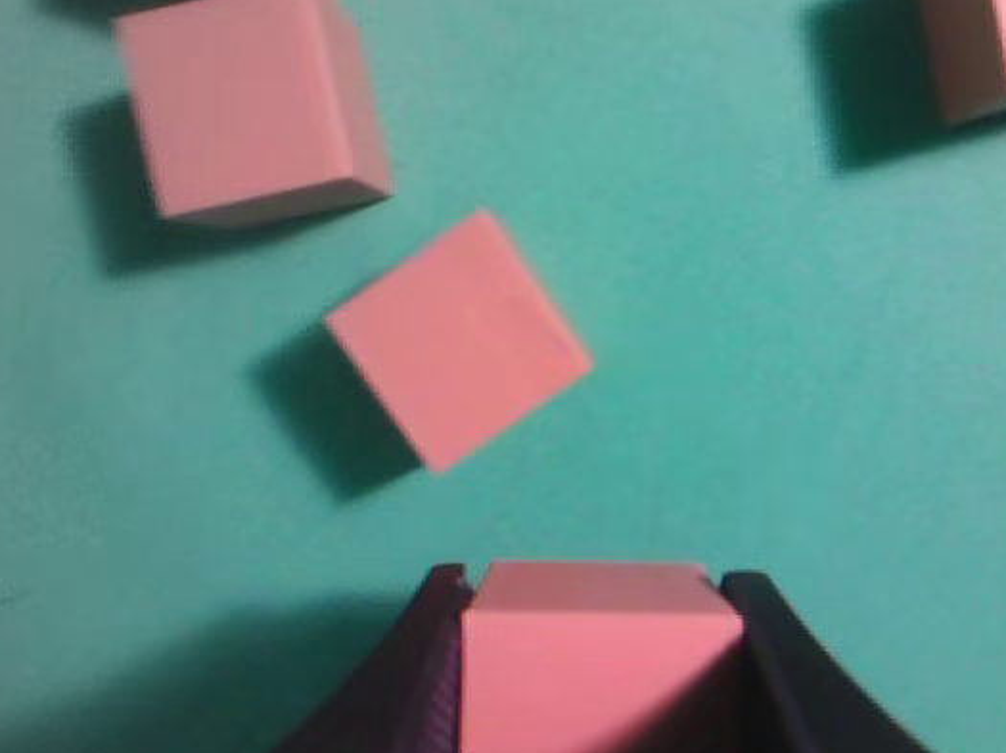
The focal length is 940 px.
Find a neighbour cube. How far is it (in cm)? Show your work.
Pixel: (255, 106)
Endpoints: (141, 131), (367, 81)
Size in pixels = sqrt((367 - 141)^2 + (131 - 81)^2) = 231 px
Real size: about 3.8 cm
Depth = focal length * real size / size in pixels = 940 * 3.8 / 231 = 15.5 cm
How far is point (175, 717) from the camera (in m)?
0.176
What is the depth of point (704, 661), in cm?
10.1
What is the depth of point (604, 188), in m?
0.172
